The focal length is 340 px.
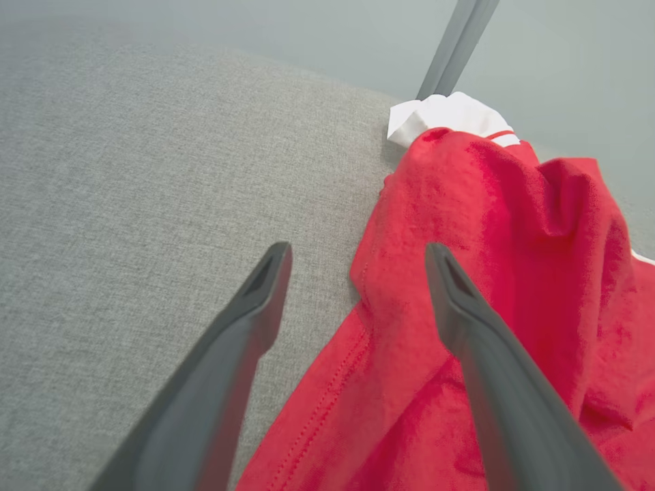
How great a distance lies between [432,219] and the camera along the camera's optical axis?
0.535 feet

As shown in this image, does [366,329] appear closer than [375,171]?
Yes

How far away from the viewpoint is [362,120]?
1.013 ft

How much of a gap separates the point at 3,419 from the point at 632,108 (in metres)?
1.011

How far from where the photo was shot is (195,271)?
6.76 inches

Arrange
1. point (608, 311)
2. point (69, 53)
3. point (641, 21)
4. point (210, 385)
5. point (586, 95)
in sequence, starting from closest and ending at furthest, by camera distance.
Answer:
1. point (210, 385)
2. point (608, 311)
3. point (69, 53)
4. point (641, 21)
5. point (586, 95)

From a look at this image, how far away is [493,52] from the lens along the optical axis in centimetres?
61.5

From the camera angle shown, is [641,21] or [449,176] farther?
[641,21]

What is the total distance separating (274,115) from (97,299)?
0.619ft

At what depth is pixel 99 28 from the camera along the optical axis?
0.319m

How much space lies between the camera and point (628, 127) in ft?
2.242

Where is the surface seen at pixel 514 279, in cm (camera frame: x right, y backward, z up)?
(9.8, -16.7, -1.8)

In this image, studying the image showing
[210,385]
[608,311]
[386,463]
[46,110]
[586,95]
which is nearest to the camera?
[210,385]

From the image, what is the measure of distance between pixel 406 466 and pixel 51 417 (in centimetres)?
13.6

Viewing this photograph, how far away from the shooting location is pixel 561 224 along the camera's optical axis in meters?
0.154

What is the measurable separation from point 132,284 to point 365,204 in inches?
5.69

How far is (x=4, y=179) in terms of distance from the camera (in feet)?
0.594

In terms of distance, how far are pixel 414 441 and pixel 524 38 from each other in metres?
0.742

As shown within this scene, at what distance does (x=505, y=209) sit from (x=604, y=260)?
0.050 metres

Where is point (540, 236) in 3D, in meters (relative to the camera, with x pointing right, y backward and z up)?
(0.107, -0.159, 0.004)

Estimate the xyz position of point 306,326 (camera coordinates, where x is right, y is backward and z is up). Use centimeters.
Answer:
(-1.0, -16.8, -4.0)

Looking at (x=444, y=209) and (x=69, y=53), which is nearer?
(x=444, y=209)

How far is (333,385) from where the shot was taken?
0.151 m
